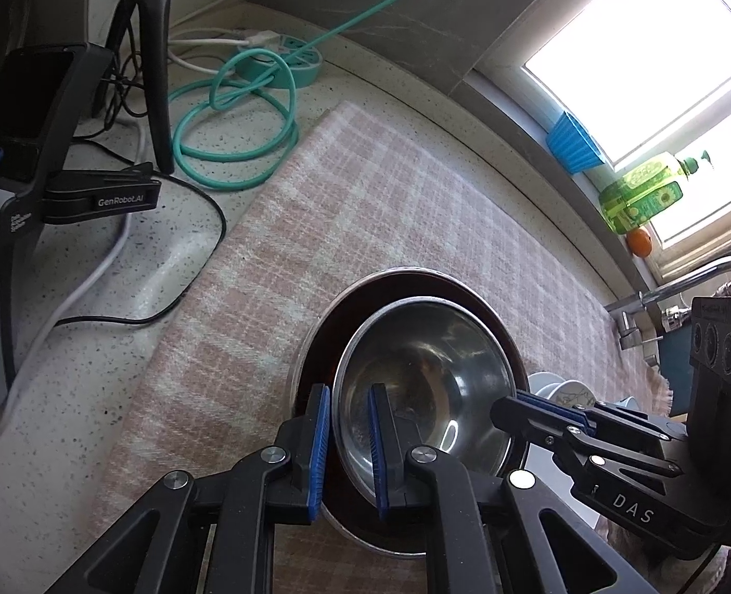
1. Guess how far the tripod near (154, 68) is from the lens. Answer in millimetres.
146 millimetres
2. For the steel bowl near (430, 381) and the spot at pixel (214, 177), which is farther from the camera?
the spot at pixel (214, 177)
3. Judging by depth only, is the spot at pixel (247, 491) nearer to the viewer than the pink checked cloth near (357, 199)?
yes
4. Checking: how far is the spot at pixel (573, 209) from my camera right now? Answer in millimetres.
476 millimetres
